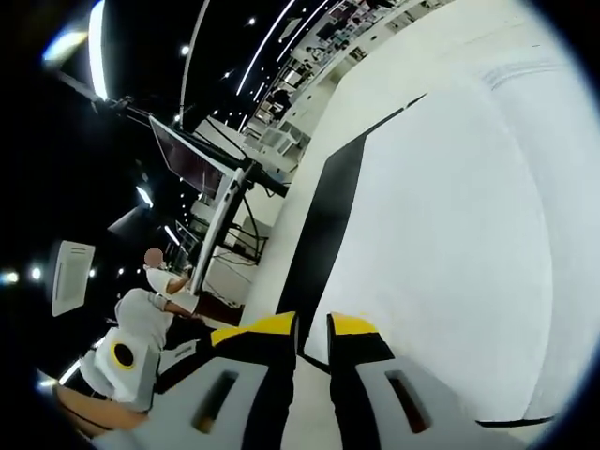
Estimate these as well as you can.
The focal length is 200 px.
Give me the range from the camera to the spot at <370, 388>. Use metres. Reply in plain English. The z-distance from the camera to the spot at <370, 388> is 0.048 m.
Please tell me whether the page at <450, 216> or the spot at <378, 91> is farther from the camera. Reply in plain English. Depth comparison of the page at <450, 216> and the spot at <378, 91>: the farther is the spot at <378, 91>.
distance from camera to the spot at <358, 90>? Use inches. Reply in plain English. From the lens, the spot at <358, 90> is about 17.0 in away.
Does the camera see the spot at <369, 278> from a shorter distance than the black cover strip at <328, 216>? Yep
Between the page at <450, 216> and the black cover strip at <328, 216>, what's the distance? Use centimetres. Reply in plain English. From the page at <450, 216> to the black cover strip at <328, 216> it is 17.0 cm.
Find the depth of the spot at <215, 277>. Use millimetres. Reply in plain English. The spot at <215, 277> sits 1588 mm from the camera.
